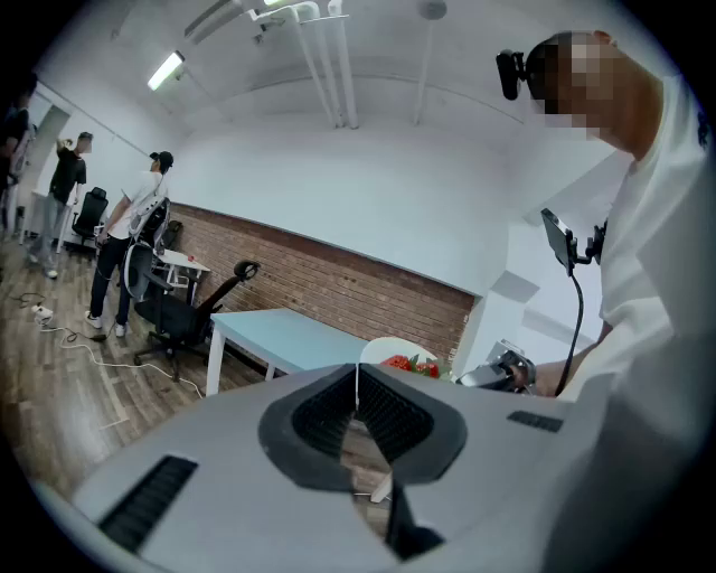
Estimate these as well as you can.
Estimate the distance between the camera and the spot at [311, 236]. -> About 139 centimetres.
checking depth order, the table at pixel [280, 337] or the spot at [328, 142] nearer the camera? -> The table at pixel [280, 337], I think.
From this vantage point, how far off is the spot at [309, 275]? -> The depth is 149 centimetres.
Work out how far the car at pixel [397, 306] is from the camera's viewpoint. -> I can't spot any car.
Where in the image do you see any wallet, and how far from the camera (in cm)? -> The camera can't see the wallet from here.
